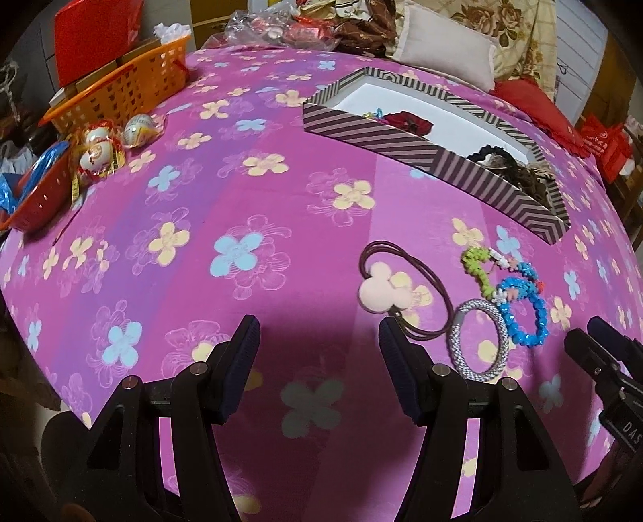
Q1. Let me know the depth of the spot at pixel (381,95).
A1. Close to 323 millimetres.

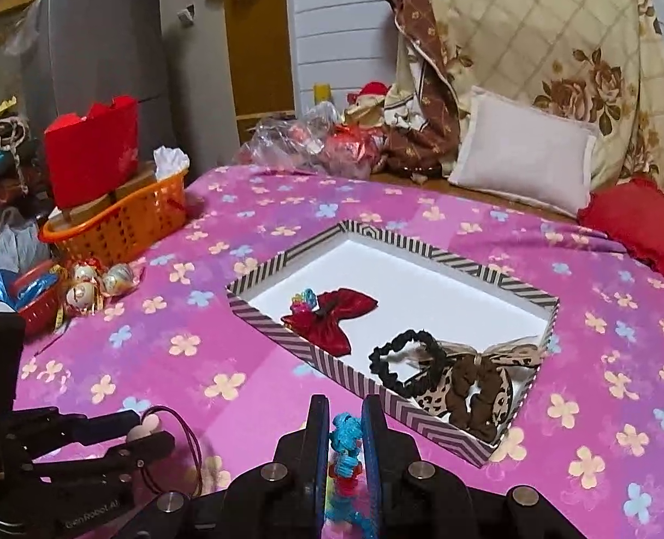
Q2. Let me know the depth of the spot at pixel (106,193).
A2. Close to 507 millimetres.

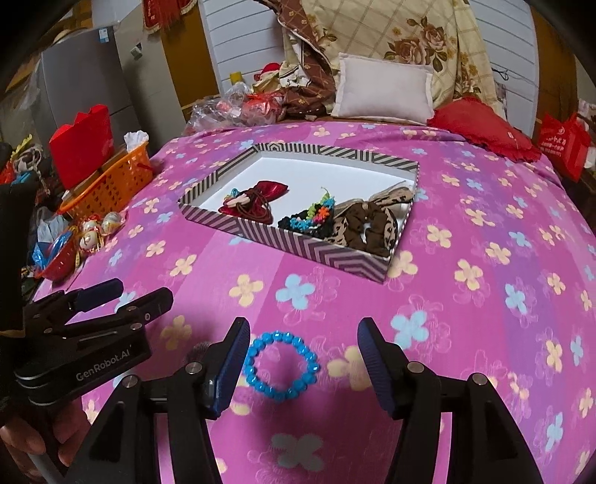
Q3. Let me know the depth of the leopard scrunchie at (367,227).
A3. Close to 245 millimetres.

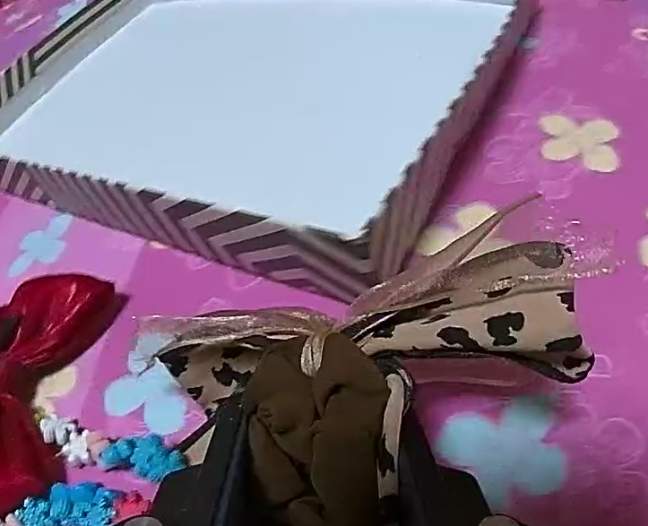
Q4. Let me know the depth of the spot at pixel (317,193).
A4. Close to 222 millimetres.

